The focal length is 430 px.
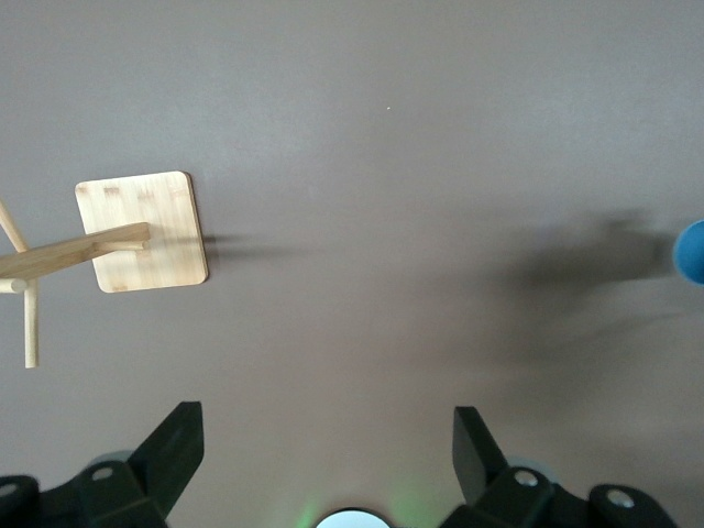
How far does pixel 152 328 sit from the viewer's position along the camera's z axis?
641 millimetres

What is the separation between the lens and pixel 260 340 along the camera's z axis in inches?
25.30

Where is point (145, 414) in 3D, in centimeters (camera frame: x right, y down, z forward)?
(-33.5, 23.2, 67.5)

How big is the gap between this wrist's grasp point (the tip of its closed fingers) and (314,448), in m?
0.569

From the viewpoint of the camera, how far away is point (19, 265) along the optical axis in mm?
364

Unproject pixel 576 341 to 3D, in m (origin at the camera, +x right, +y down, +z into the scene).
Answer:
(0.331, 0.109, 0.633)

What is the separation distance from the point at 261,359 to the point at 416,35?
0.500m

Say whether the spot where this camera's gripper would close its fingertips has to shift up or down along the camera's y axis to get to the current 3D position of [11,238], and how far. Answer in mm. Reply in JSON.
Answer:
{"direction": "up", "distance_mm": 90}

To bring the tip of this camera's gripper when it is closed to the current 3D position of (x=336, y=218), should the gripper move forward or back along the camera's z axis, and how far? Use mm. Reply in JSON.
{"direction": "forward", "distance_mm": 433}

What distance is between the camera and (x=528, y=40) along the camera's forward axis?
54.0 cm

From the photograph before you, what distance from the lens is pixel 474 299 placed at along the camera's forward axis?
0.621 m

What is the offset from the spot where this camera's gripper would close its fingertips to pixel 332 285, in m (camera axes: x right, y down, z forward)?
(-0.023, -0.038, 0.456)

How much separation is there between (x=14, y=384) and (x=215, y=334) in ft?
1.107

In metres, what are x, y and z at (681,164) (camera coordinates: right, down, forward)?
(0.441, -0.141, 0.572)

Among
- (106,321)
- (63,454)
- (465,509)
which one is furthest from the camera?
(63,454)

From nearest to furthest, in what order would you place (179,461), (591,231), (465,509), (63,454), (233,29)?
(465,509) < (179,461) < (233,29) < (591,231) < (63,454)

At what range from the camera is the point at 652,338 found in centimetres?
62.9

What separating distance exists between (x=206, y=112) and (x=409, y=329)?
415 mm

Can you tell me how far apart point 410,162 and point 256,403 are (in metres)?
0.432

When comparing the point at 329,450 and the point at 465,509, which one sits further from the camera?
the point at 329,450

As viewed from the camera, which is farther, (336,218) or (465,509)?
(336,218)

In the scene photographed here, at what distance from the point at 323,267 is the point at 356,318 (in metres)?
0.090

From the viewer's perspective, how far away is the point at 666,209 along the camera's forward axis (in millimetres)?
586

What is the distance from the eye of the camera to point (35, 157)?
23.08 inches

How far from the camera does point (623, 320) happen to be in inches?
24.56

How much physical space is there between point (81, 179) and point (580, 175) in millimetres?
690
